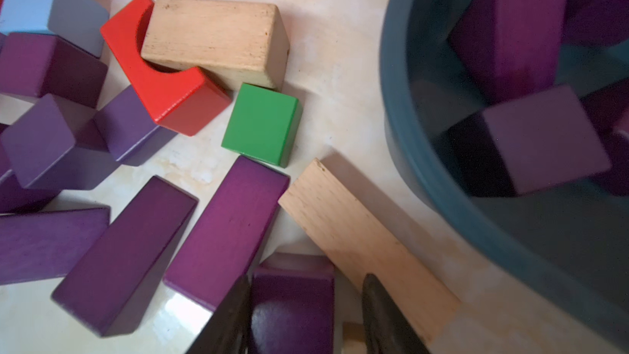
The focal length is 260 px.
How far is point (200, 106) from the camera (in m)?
0.121
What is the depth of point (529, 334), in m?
0.102
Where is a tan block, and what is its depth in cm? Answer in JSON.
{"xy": [226, 37], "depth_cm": 11.1}
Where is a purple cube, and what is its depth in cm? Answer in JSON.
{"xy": [292, 287], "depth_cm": 8.6}
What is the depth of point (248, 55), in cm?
10.8
